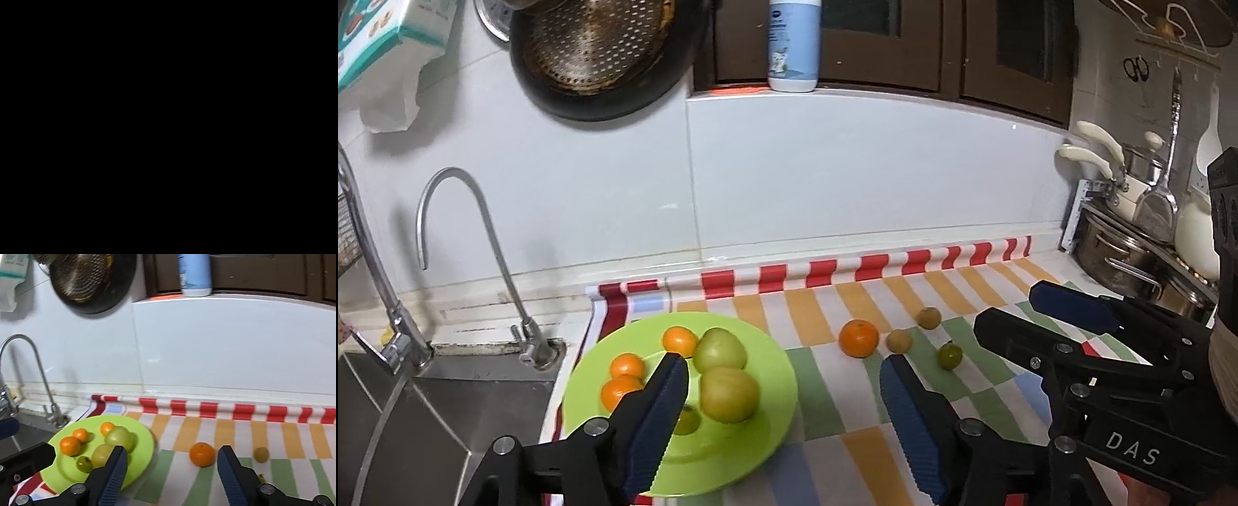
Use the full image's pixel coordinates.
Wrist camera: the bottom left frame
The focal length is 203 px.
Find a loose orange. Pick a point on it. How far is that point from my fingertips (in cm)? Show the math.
Where the fingertips would meet: pixel (174, 451), depth ≈ 12.9 cm
Loose orange: pixel (203, 454), depth ≈ 30.4 cm
Forward = object depth − fingertip depth = 30.4 − 12.9 = 17.5 cm
Right of the fingertips ≈ 4.7 cm
Down from the fingertips ≈ 5.6 cm
Straight-line distance = √(forward² + right² + down²) = √(17.5² + 4.7² + 5.6²) = 19.0 cm
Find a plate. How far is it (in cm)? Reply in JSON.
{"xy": [143, 458], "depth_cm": 31.8}
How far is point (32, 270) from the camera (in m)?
0.376
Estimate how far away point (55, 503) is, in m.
0.066
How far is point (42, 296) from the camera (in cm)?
41.0
